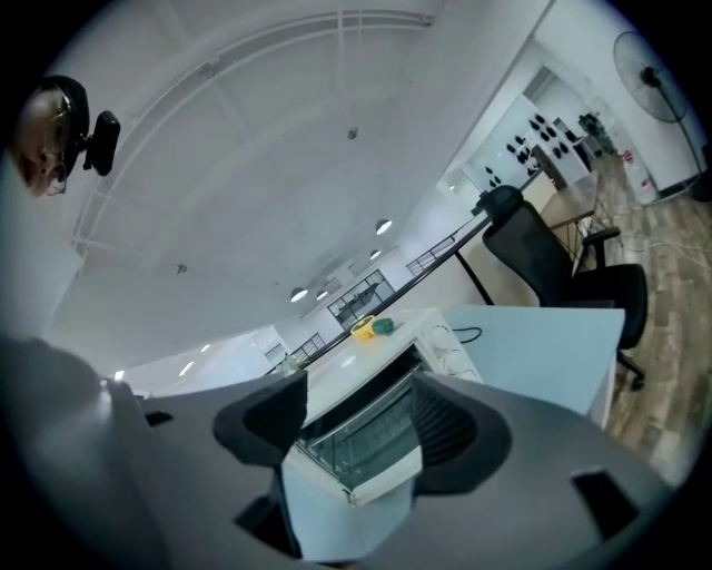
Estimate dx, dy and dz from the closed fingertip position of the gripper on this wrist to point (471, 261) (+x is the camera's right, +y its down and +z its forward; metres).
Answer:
(0.728, -0.231, 0.842)

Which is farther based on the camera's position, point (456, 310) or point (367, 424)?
point (456, 310)

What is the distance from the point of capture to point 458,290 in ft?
3.086

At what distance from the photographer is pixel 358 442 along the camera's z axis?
40.0 centimetres

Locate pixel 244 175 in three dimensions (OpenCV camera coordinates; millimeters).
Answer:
(-1694, -1694, 1941)

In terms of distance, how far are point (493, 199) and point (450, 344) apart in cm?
87.7

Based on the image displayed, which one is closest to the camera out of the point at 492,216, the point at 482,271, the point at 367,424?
the point at 367,424

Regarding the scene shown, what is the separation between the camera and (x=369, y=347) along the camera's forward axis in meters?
0.364

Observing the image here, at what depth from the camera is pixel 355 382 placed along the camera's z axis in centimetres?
26.9

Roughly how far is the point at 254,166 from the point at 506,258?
3.079 meters

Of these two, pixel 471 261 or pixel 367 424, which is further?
pixel 471 261

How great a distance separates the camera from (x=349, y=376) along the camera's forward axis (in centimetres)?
29.4

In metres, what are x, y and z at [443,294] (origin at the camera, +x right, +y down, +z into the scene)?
(0.509, 0.033, 0.940)

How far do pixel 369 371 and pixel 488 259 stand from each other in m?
1.131

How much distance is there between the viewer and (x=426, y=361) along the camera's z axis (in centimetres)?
30.4

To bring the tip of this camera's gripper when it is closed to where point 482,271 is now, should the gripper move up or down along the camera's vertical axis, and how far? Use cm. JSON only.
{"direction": "up", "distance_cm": 16.9}

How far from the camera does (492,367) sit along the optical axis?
371 mm

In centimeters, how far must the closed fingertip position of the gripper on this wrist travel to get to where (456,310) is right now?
92.0

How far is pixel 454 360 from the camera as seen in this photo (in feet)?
0.953

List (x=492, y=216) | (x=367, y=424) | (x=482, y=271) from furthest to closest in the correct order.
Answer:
(x=482, y=271) > (x=492, y=216) > (x=367, y=424)

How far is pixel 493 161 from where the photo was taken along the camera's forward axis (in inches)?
120.60

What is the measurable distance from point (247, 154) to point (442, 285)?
9.405ft

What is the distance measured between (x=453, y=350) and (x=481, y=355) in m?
0.259

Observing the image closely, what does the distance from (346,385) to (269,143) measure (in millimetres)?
2967

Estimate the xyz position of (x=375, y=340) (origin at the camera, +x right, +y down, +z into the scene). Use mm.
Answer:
(41, 121, 386)
